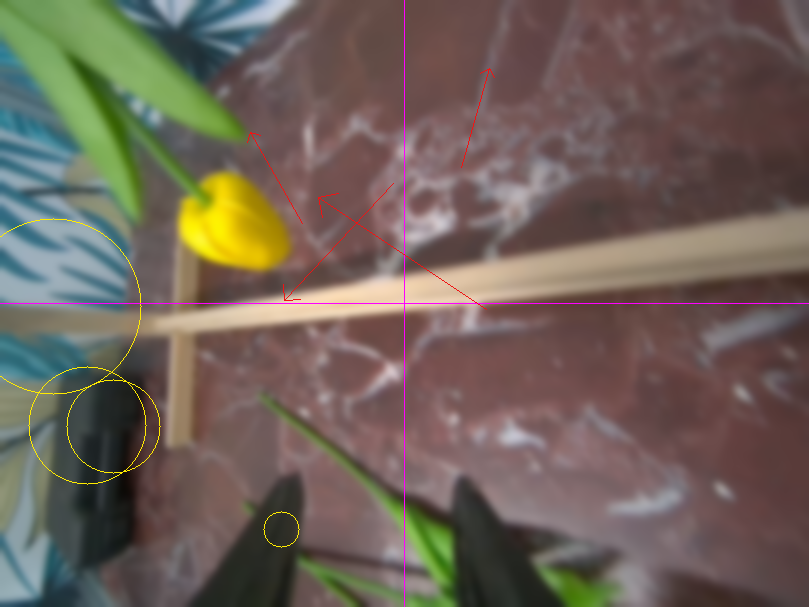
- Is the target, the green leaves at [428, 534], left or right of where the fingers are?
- right
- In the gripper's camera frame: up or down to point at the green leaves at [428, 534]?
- down
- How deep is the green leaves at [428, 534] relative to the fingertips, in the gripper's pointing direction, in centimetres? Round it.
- 7 centimeters
